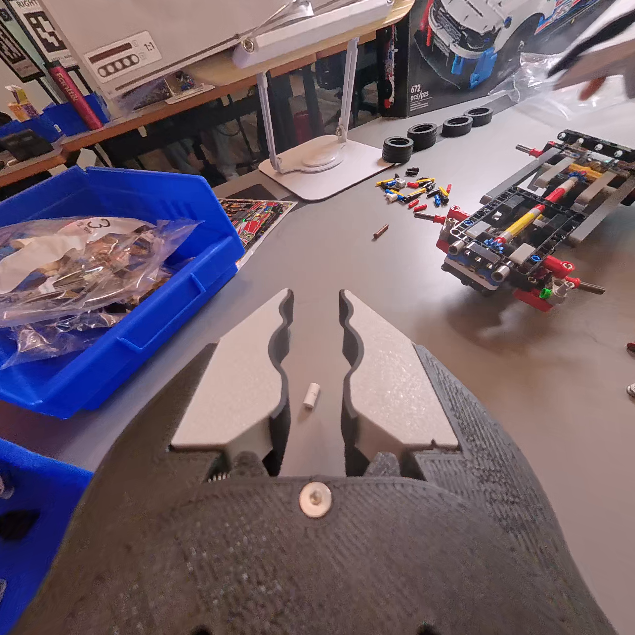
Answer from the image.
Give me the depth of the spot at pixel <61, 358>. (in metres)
0.253 metres

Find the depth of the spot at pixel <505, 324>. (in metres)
0.203 metres

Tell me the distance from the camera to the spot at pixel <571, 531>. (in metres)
0.127 metres

